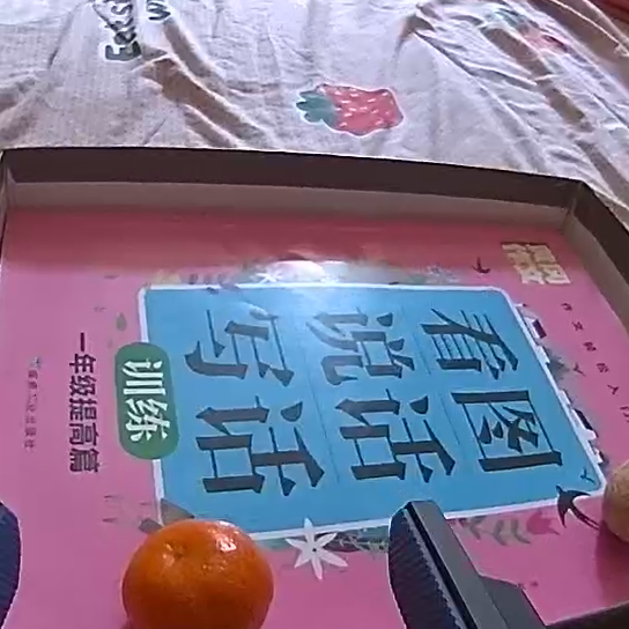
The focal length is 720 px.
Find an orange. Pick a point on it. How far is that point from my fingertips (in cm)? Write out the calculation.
Where the fingertips would meet: at (210, 513), depth: about 13.1 cm
Orange: at (199, 581), depth: about 17.1 cm
Ahead = object depth - fingertip depth = 17.1 - 13.1 = 4.0 cm
Right of the fingertips: about -0.3 cm
Down from the fingertips: about 2.8 cm
Distance = sqrt(ahead^2 + right^2 + down^2) = sqrt(4.0^2 + (-0.3)^2 + 2.8^2) = 4.9 cm
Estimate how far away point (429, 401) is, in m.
0.261
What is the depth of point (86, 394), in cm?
24.5
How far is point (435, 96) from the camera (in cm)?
44.7
